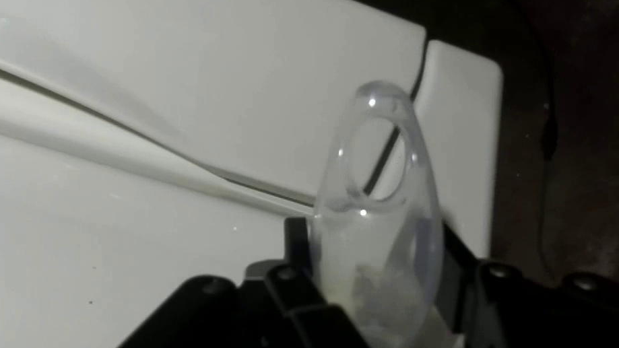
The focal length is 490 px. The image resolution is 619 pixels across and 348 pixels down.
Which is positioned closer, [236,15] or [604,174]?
[236,15]

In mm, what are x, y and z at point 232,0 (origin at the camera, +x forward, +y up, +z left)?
(274, 96, 43)

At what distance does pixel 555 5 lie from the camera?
1262 mm

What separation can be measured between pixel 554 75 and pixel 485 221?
115.1 cm

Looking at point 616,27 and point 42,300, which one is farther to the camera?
point 616,27

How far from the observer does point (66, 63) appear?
233 mm

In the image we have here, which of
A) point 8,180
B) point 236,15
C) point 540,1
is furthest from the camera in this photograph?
point 540,1

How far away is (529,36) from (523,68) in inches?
3.02

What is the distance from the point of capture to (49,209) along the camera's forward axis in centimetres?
23.0

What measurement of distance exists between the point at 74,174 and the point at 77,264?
4.5 centimetres

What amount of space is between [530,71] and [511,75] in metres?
0.051

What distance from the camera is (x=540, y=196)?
1.305m

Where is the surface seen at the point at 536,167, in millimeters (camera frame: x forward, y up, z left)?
(1296, 14, -574)

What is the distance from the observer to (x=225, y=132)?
25.1cm

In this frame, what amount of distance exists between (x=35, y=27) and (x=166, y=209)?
0.356 feet

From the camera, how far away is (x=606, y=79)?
130.4 cm

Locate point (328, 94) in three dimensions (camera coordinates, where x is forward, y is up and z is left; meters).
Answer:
(0.275, 0.044, -0.010)

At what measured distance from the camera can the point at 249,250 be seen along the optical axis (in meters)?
0.250

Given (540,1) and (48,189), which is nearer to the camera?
(48,189)

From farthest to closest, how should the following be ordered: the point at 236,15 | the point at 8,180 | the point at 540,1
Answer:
the point at 540,1
the point at 236,15
the point at 8,180

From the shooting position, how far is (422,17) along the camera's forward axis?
1195 mm

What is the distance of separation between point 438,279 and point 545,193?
1.282 m

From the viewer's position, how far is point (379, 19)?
299 mm
